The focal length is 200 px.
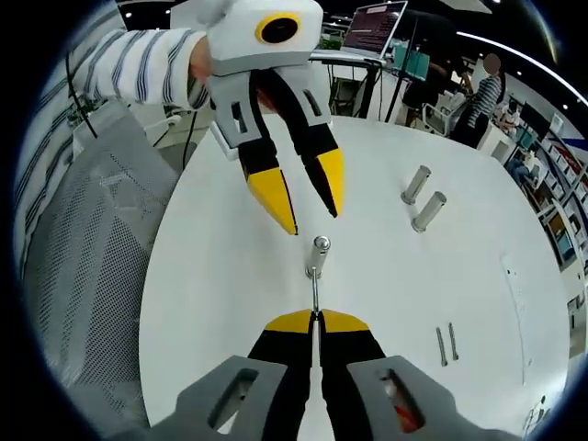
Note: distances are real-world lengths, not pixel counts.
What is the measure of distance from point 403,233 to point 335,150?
0.17 metres

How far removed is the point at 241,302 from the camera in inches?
6.97

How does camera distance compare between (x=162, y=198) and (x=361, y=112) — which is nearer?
(x=162, y=198)

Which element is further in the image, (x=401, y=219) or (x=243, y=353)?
(x=401, y=219)

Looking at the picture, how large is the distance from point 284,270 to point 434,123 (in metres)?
2.24

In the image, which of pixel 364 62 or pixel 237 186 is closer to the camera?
pixel 237 186

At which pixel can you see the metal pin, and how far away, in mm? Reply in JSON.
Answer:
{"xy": [320, 247], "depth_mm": 152}

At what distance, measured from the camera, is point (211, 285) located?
0.602 feet

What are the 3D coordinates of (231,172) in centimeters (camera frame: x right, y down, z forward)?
(-12.2, -8.6, 29.1)

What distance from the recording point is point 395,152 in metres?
0.38

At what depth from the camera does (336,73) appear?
4.584 ft

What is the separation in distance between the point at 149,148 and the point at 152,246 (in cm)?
16.0

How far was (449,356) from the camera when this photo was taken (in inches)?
5.66

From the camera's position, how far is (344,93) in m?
1.98

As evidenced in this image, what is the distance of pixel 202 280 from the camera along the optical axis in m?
0.18

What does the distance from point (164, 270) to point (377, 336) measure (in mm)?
250

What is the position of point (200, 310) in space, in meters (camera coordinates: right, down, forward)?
(-0.109, 0.088, 0.166)

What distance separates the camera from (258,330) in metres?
0.16

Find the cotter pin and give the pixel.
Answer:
(314, 290)
